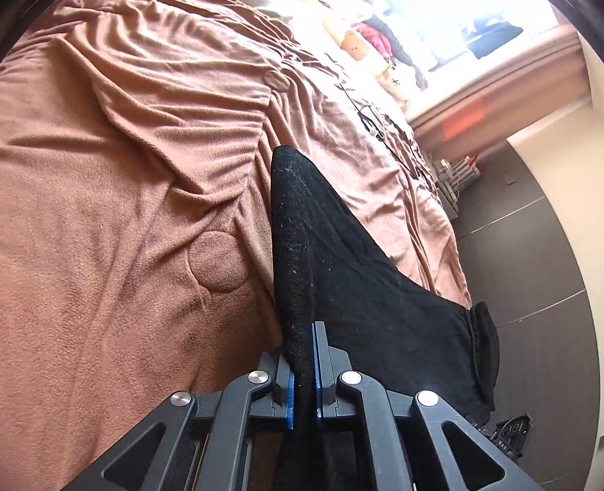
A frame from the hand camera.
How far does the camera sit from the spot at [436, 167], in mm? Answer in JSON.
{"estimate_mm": 1453}
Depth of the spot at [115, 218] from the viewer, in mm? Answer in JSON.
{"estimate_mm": 132}
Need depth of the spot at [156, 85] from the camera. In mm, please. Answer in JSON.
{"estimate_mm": 198}
